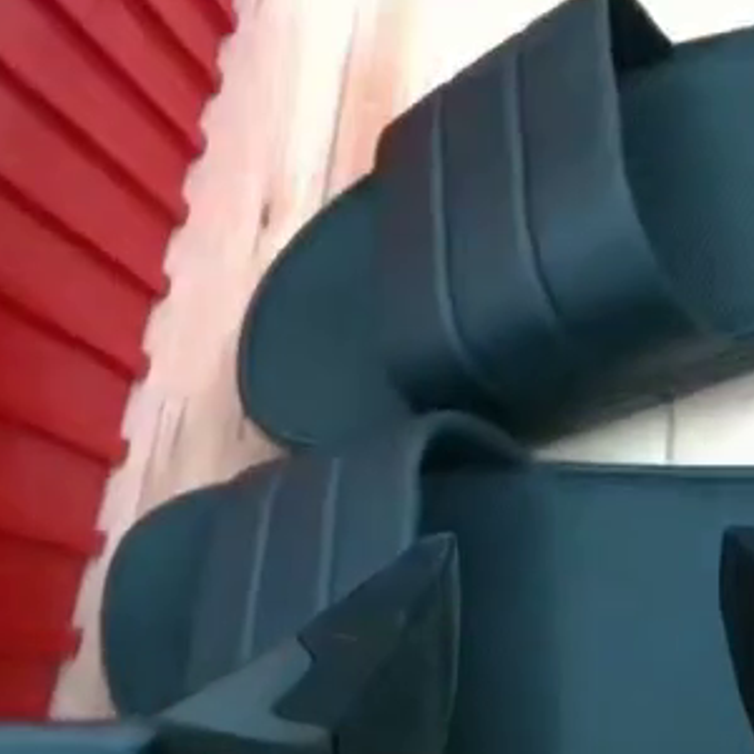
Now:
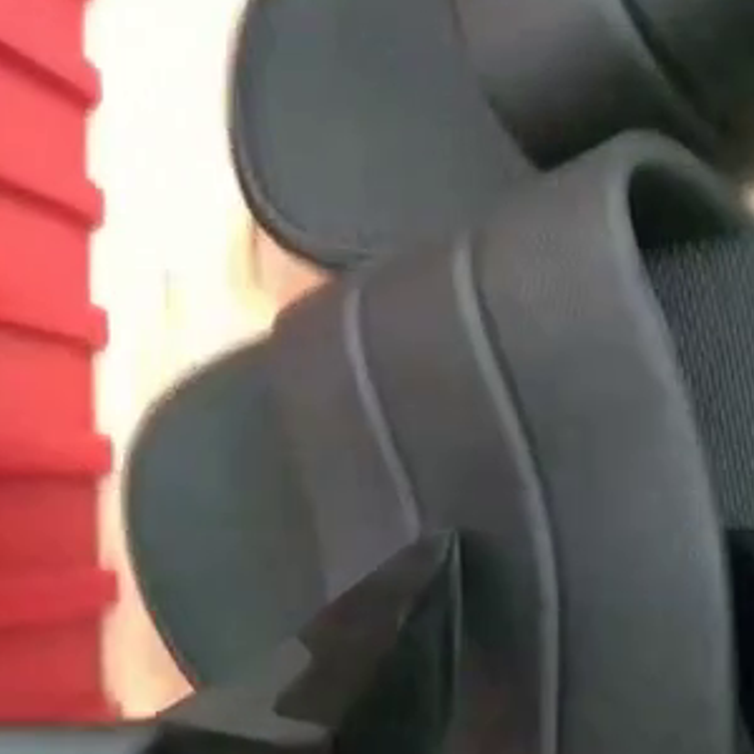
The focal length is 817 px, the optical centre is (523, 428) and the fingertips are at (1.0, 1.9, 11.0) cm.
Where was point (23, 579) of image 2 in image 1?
[16, 624]
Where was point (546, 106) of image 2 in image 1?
[418, 379]
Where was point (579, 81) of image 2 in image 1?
[433, 371]
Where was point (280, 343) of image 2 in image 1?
[228, 494]
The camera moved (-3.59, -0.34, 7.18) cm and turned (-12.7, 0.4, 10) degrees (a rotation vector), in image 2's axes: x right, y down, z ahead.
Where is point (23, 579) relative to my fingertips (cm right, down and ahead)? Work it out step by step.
Match in image 1: (16, 624)
Lens distortion: small
Without the rotation = (16, 624) rotated by (12.7, -0.4, -10) degrees = (53, 522)
Shift in y = 522 - 579 = -57 px
Pixels from centre = 522 - 428 = 94 px
Depth = (focal length * move down - pixels from centre * move ahead) / shift = (817 * (-0.34) - 94 * 7.18) / (-57) = (-277.78 - 674.92) / (-57) = -952.7 / (-57) = 16.7 cm
Right of the camera = (x - centre x) * depth / focal length = (23 - 523) * 16.7 / 817 = -10.2 cm
Down from the camera = (y - centre y) * depth / focal length = (579 - 428) * 16.7 / 817 = 3.1 cm
From the fingertips = (right, down, depth) - fingertips = (-10.2, 3.1, 16.7) - (1.0, 1.9, 11.0) = (-11.2, 1.2, 5.7) cm
Is that point where the fingertips would close? no
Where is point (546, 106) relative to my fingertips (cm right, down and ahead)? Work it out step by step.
Match in image 1: (418, 379)
Lens distortion: small
Without the rotation = (418, 379) rotated by (12.7, -0.4, -10) degrees = (385, 213)
Shift in x = 385 - 546 = -161 px
Pixels from centre = 385 - 523 = -138 px
Depth = (focal length * move right - pixels from centre * move ahead) / shift = (817 * (-3.59) - (-138) * 7.18) / (-161) = (-2933.03 - (-990.84)) / (-161) = -1942.19 / (-161) = 12.1 cm
Right of the camera = (x - centre x) * depth / focal length = (546 - 523) * 12.1 / 817 = 0.3 cm
Down from the camera = (y - centre y) * depth / focal length = (106 - 428) * 12.1 / 817 = -4.8 cm
From the fingertips = (right, down, depth) - fingertips = (0.3, -4.8, 12.1) - (1.0, 1.9, 11.0) = (-0.7, -6.7, 1.1) cm
Is that point where the fingertips would close? no
